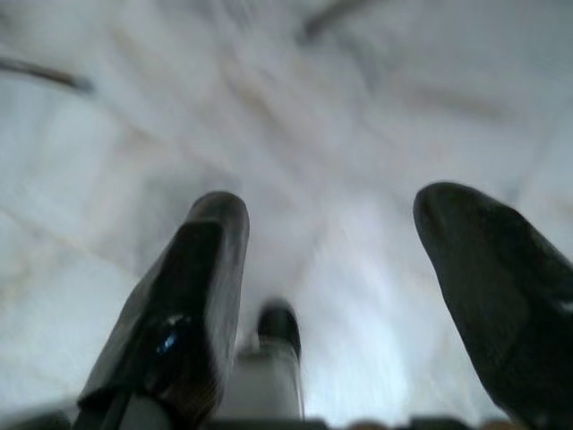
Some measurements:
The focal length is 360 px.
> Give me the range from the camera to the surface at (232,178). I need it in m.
0.669 meters
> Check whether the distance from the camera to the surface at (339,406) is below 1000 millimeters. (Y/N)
Y
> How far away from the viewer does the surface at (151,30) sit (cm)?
82.5 centimeters
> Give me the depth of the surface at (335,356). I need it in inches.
24.2 inches
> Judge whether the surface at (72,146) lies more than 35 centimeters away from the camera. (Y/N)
Y
